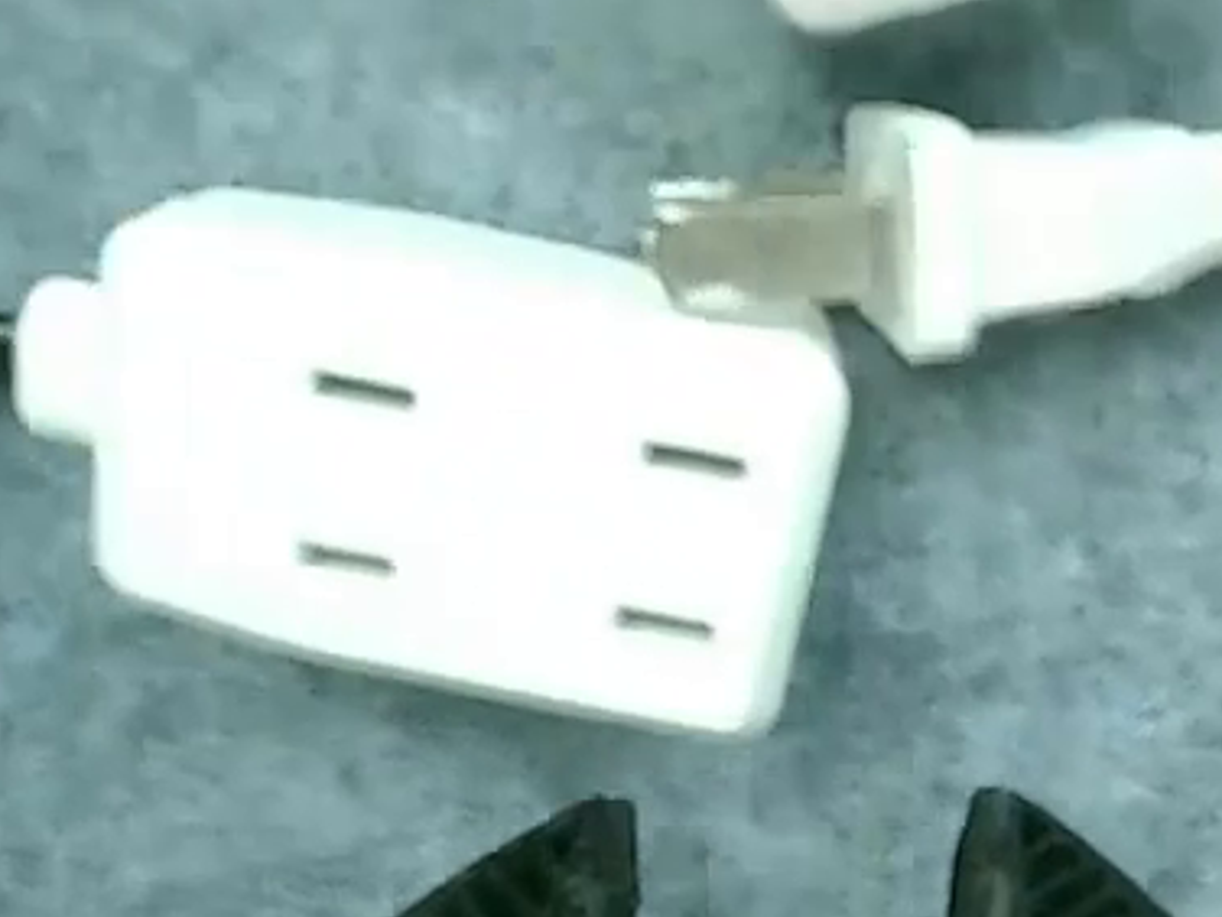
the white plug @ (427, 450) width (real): 32 millimetres
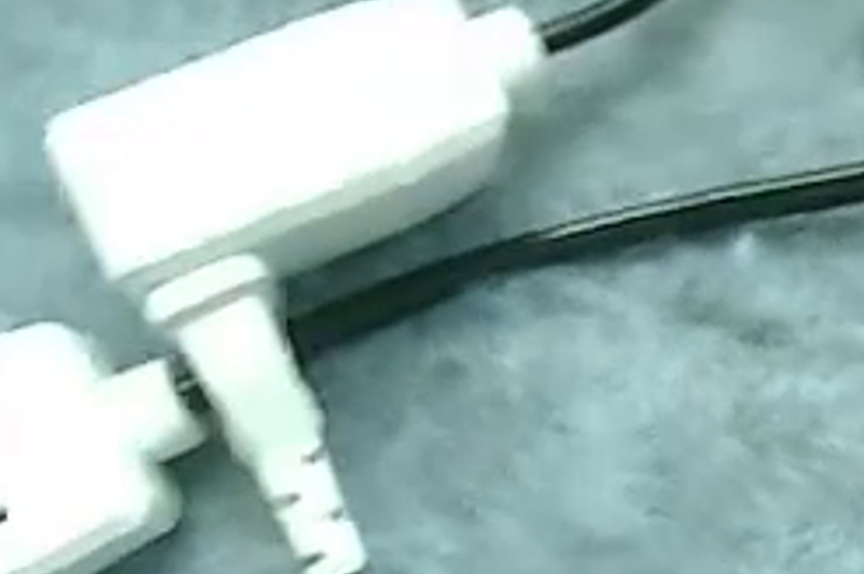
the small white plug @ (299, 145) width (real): 25 millimetres
